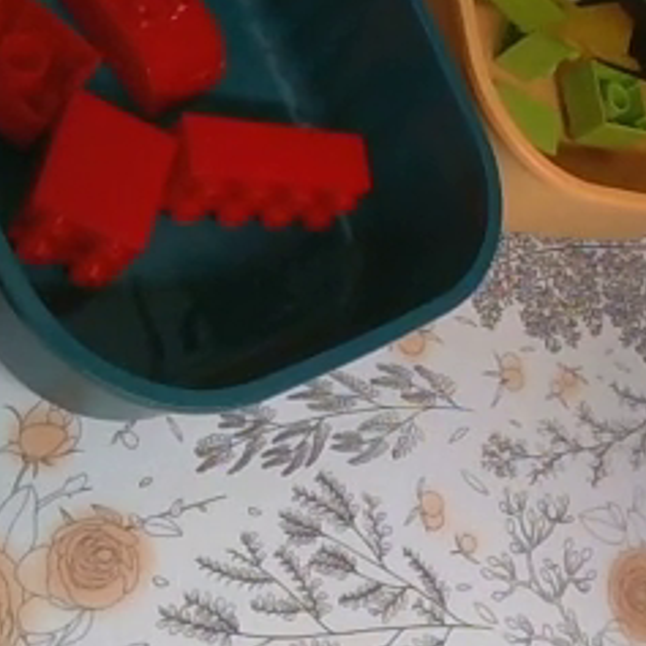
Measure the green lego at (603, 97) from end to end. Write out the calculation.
Real size ~ 3.7 cm
Edge pixels: (597, 63), (613, 149)
Size in the image = sqrt((613 - 597)**2 + (149 - 63)**2) = 87 px
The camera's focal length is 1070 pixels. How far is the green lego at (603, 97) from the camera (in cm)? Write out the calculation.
Depth = focal length * real size / size in the image = 1070 * 3.7 / 87 = 45.5 cm
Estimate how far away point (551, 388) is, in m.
0.43
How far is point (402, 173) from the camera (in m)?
0.36
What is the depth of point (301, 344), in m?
0.35
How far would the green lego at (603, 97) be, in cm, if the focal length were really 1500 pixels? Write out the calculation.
Depth = focal length * real size / size in the image = 1500 * 3.7 / 87 = 63.8 cm
